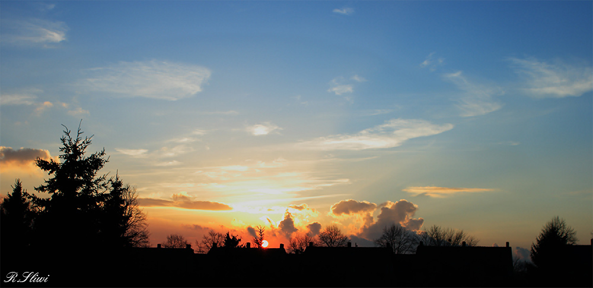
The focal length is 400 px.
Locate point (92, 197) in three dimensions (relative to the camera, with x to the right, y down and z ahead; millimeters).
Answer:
(-16248, 4245, 32062)

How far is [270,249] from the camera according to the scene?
215 ft

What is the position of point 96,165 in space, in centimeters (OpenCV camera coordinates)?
(-1609, 172, 3250)

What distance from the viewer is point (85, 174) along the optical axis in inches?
1261

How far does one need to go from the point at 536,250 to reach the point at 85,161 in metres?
50.2

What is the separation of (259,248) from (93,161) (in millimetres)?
36744

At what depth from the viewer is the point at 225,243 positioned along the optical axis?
194 feet

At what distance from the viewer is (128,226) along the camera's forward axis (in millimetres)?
43969

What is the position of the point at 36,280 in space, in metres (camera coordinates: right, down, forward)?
(-18.79, 9.85, 29.12)

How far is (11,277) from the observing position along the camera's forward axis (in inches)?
1142

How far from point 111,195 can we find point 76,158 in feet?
16.8

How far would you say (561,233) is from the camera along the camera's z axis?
47812 mm

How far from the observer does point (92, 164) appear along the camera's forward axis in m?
32.2

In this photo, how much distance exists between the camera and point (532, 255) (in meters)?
49.9

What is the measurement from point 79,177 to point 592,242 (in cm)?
6050

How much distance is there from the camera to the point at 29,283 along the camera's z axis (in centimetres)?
2928

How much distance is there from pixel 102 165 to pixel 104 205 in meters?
7.19
